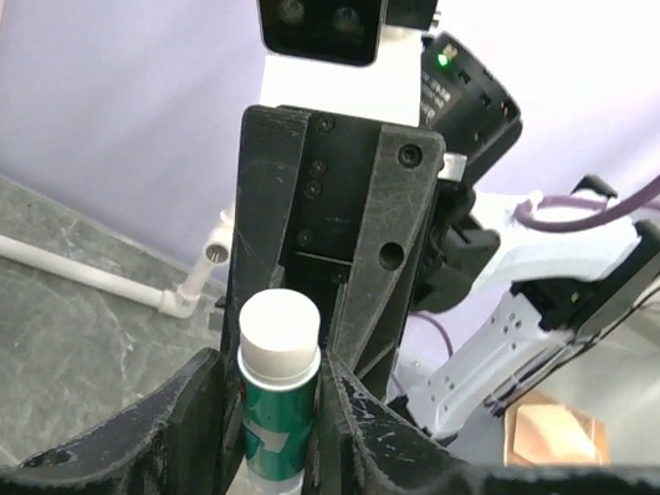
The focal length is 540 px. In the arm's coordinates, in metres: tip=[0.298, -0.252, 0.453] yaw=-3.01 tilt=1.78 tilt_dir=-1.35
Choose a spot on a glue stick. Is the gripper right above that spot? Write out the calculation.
Glue stick: pixel (280, 355)
Spot straight below the gripper: below the image
Gap right in the image ≈ -0.007 m
Gap up in the image ≈ -0.025 m, after correcting for the viewing angle (in raw pixels, the point is above the landing spot)
Image right, in the arm's axes = (cos(yaw), sin(yaw)) = (cos(-3.01), sin(-3.01)) = (-0.991, -0.131)
Image up, in the arm's axes = (-sin(yaw), cos(yaw)) = (0.131, -0.991)
Move = gap right · image right + gap up · image up = -0.007 · (-0.991, -0.131) + (-0.025) · (0.131, -0.991) = (0.004, 0.026) m
New position = tip + move = (0.298, -0.252) + (0.004, 0.026) = (0.302, -0.226) m
Distance to move = √(0.004² + 0.026²) = 0.026 m
Lined up (within 0.02 m)? 0.026 ≥ 0.02, so no
